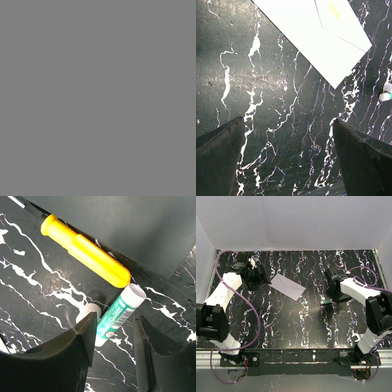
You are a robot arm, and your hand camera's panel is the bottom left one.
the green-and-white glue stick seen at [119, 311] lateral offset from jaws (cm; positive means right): +0.4
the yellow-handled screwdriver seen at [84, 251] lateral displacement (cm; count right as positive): -2.3
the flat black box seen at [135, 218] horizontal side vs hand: right
